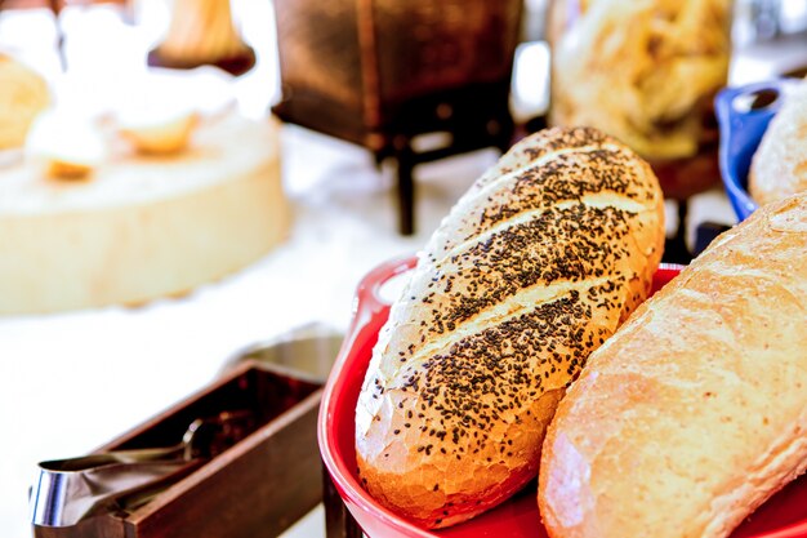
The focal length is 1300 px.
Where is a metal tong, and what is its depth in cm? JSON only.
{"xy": [130, 471], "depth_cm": 83.2}
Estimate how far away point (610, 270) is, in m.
0.76
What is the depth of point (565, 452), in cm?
65.9
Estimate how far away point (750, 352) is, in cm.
65.4
